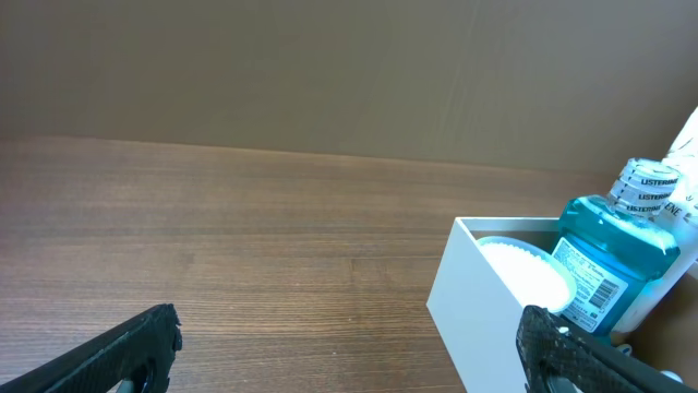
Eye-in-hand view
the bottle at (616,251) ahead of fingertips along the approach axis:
143 mm
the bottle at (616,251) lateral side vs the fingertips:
right
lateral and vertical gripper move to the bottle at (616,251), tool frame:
196 mm to the right; 76 mm down
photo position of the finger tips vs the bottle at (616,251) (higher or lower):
lower
